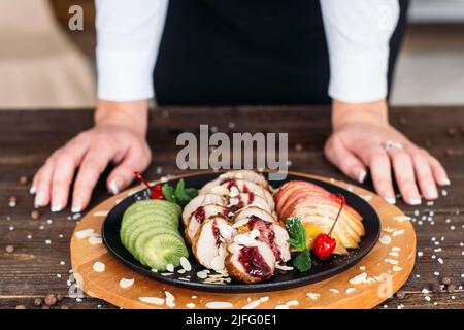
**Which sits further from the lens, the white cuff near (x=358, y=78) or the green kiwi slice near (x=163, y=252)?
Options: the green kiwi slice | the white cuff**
the white cuff

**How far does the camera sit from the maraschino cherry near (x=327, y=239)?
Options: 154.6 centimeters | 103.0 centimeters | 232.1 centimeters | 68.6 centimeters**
103.0 centimeters

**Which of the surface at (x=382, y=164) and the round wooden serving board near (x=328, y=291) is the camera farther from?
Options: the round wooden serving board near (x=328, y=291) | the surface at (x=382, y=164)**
the surface at (x=382, y=164)

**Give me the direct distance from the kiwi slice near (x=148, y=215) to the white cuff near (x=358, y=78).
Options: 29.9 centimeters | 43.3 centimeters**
43.3 centimeters

